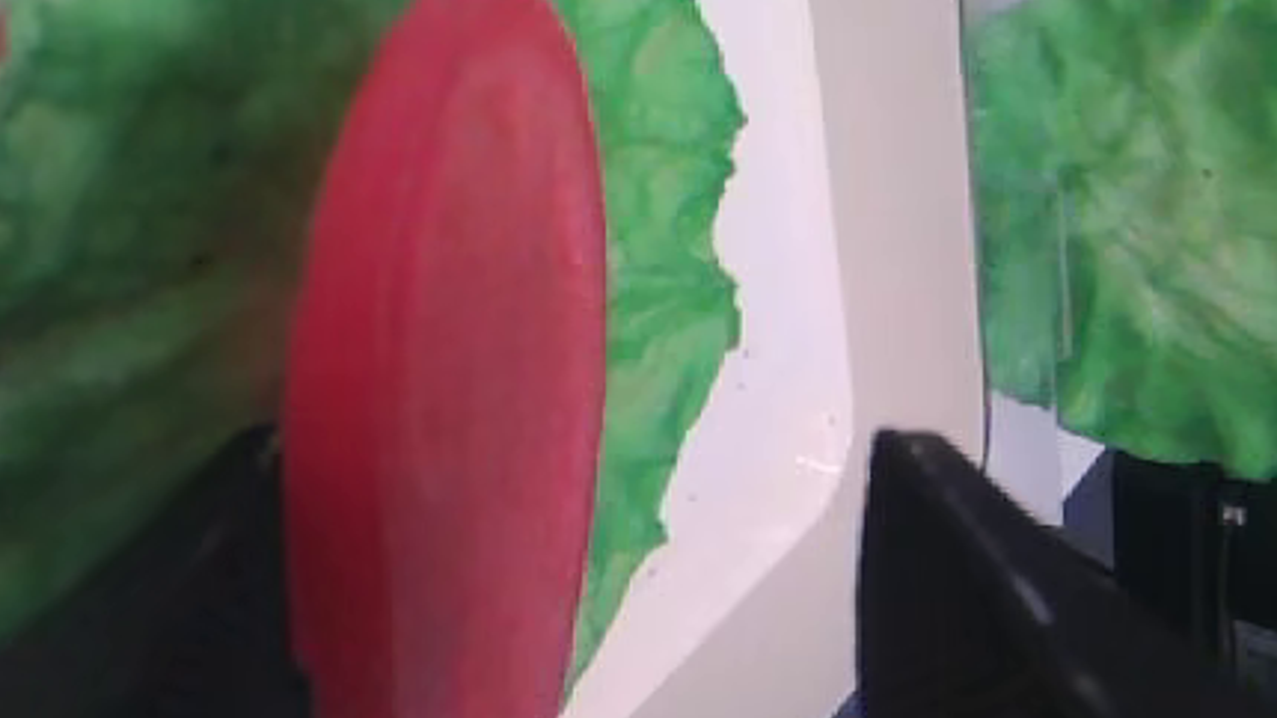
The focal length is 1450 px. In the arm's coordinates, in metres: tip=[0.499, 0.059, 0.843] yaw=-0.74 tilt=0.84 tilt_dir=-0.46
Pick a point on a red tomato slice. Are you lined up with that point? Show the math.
Red tomato slice: at (446, 366)
Where the gripper would land, going straight down: (518, 459)
Offset right in the picture ≈ -0.011 m
Offset up in the picture ≈ 0.013 m
Picture right, in the arm's axes = (cos(yaw), sin(yaw)) = (cos(-0.74), sin(-0.74)) = (0.738, -0.674)
Picture up, in the arm's axes = (-sin(yaw), cos(yaw)) = (0.674, 0.738)
Move = offset right * picture right + offset up * picture up = -0.011 * (0.738, -0.674) + 0.013 * (0.674, 0.738) = (0.001, 0.017) m
Goal = tip + move = (0.499, 0.059) + (0.001, 0.017) = (0.500, 0.076) m
Length of the move = sqrt(0.001^2 + 0.017^2) = 0.017 m
Lined up (within 0.02 m)? 0.017 < 0.02, so yes
